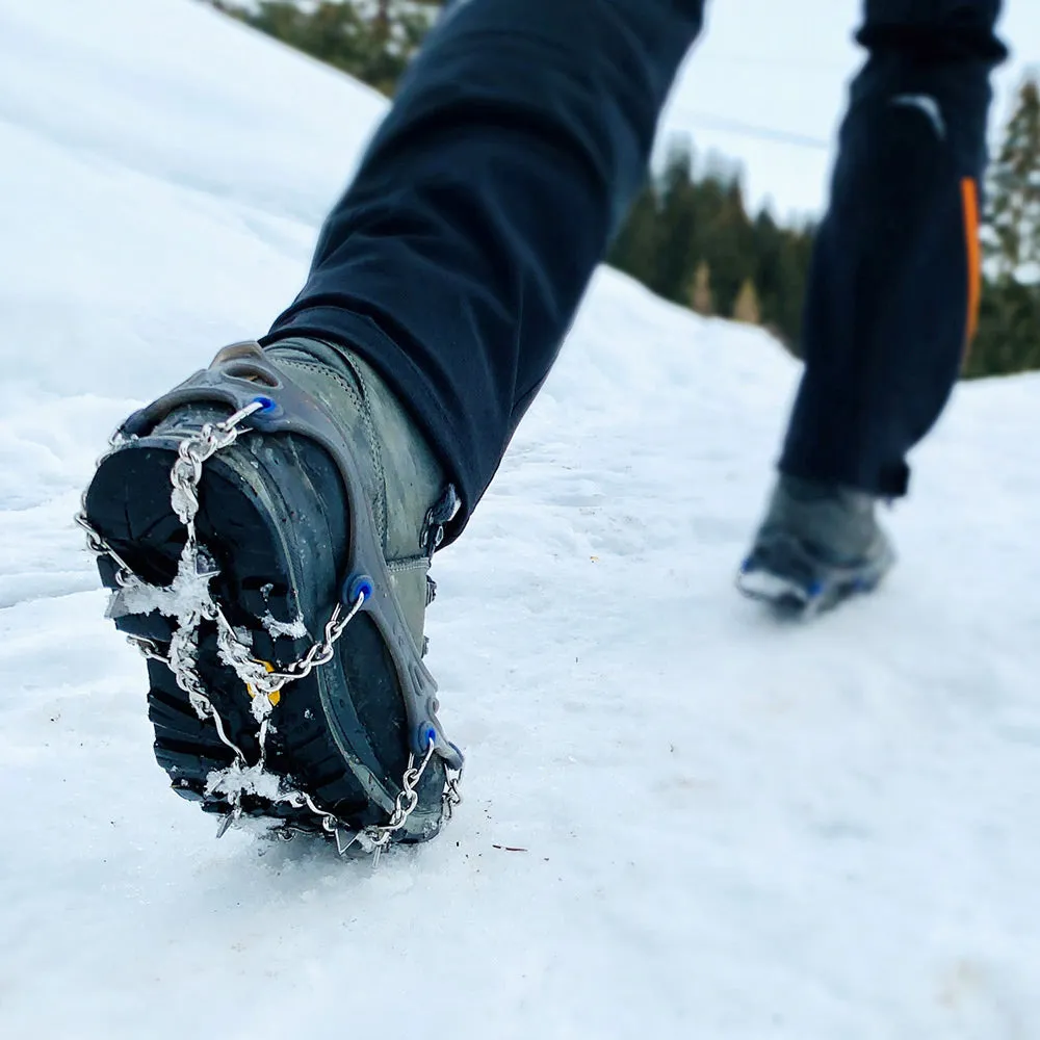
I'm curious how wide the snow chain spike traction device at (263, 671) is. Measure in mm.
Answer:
111 millimeters
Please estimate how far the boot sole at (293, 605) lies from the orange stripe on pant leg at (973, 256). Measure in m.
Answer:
0.789 meters
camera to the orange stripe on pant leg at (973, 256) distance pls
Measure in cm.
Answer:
132.3 centimeters
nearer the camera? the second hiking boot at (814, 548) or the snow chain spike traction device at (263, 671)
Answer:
the snow chain spike traction device
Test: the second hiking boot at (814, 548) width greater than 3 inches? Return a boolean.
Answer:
true
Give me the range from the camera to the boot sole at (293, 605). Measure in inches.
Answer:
30.8 inches
